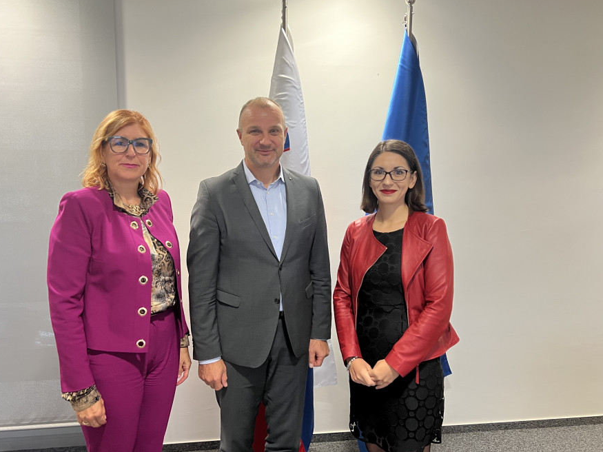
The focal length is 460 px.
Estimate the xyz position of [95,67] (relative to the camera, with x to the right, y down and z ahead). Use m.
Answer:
(-1.20, -0.93, 2.70)

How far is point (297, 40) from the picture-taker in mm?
2896

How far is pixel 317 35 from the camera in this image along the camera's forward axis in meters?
2.91

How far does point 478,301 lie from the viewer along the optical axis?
312 centimetres

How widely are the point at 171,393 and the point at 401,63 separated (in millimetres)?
2079

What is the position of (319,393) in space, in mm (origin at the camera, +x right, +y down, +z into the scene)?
(117, 1093, 3011)

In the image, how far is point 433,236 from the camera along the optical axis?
6.08ft

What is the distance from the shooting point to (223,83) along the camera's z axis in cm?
283

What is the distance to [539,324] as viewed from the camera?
3.18 m

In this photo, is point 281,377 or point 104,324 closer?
point 104,324

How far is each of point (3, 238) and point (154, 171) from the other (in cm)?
141

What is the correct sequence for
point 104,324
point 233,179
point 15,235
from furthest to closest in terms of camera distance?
point 15,235 > point 233,179 > point 104,324

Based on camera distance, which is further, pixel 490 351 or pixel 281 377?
pixel 490 351

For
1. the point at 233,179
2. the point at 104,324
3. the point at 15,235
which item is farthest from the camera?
the point at 15,235

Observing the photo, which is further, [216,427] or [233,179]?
[216,427]

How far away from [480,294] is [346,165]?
4.13 ft

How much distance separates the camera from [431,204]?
102 inches

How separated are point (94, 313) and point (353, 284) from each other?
3.34 feet

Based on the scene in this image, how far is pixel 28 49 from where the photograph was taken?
2644 mm

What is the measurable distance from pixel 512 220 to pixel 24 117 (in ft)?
10.2

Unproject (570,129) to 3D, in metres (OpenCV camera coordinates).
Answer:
(1.81, -0.65, 3.15)

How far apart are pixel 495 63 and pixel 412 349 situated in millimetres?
2175

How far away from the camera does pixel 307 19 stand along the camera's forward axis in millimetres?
2900
